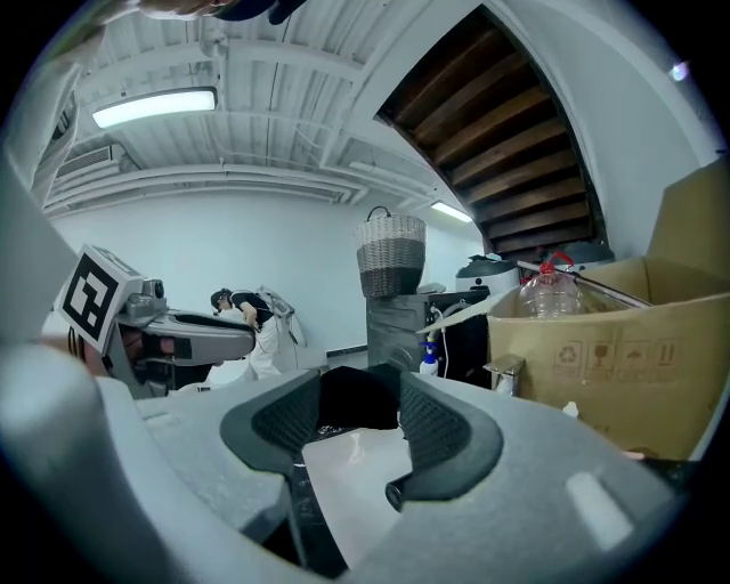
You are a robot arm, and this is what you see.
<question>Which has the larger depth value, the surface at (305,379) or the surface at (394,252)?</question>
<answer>the surface at (394,252)</answer>
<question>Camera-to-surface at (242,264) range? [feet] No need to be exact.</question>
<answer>6 ft</answer>
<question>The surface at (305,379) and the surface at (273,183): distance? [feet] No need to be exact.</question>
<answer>8 ft</answer>
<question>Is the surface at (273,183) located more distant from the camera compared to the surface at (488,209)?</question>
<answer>yes</answer>
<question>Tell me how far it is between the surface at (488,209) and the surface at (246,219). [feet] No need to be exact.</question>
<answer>9 ft</answer>
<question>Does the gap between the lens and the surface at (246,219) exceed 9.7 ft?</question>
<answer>no</answer>
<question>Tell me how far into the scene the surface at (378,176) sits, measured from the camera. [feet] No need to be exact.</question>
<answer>6 ft</answer>
